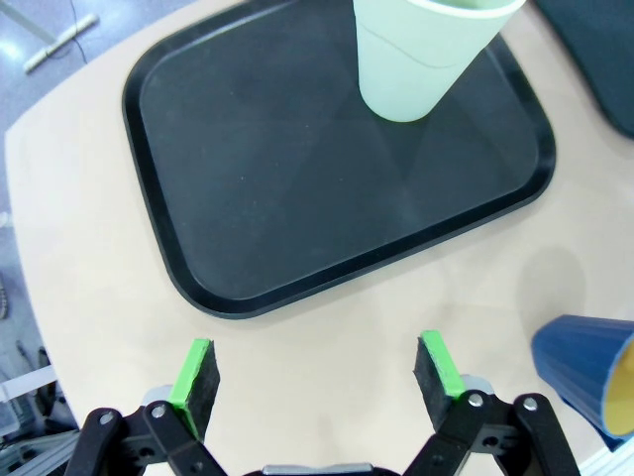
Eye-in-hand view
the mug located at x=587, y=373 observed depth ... 6.8 inches
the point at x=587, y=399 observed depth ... 6.6 inches
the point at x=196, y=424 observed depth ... 4.0 inches
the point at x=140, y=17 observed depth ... 48.8 inches
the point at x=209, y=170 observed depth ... 11.1 inches
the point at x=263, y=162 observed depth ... 11.0 inches
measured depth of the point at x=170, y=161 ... 11.2 inches
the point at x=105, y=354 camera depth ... 11.3 inches
